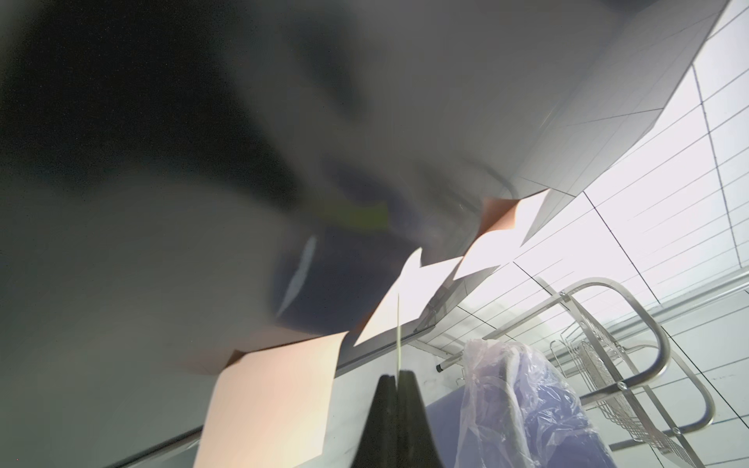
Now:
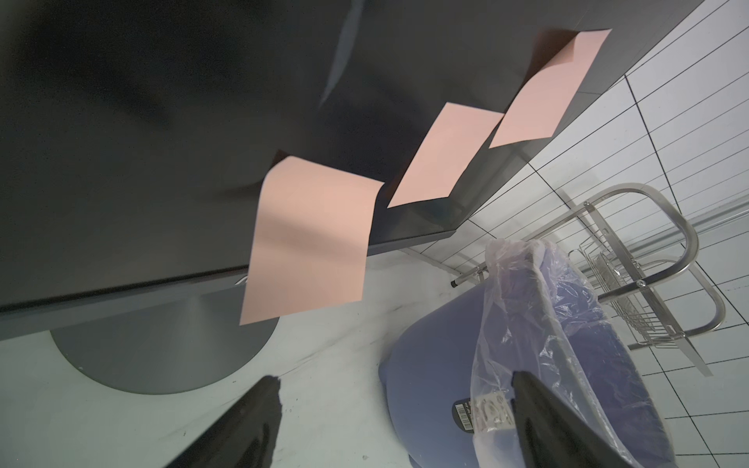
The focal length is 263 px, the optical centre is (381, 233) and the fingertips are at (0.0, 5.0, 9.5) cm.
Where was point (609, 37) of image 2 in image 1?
[549, 195]
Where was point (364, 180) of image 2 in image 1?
[326, 338]
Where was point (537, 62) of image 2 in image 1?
[483, 227]
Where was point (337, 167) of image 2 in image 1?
[295, 341]
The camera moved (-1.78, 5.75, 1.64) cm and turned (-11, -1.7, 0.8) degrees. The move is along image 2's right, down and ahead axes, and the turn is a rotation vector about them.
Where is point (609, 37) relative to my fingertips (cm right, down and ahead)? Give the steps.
In image 1: (549, 195)
Lens distortion: small, but non-square pixels can throw off triangulation
Estimated depth ≈ 18.9 cm
Right of the camera ≈ 16.4 cm
Down from the camera ≈ -13.3 cm
Offset = (right, down, depth) - fingertips = (16.4, -13.3, 18.9) - (0.0, 5.0, 9.5) = (16.4, -18.3, 9.4) cm
Between the fingers? no
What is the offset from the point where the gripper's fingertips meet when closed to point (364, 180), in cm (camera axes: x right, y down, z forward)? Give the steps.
In image 1: (326, 338)
Lens distortion: small, but non-square pixels can throw off triangulation
Estimated depth ≈ 15.3 cm
Right of the camera ≈ -1.0 cm
Down from the camera ≈ -2.9 cm
Offset = (right, down, depth) - fingertips = (-1.0, -2.9, 15.3) - (0.0, 5.0, 9.5) = (-1.0, -7.9, 5.8) cm
Between the fingers? no
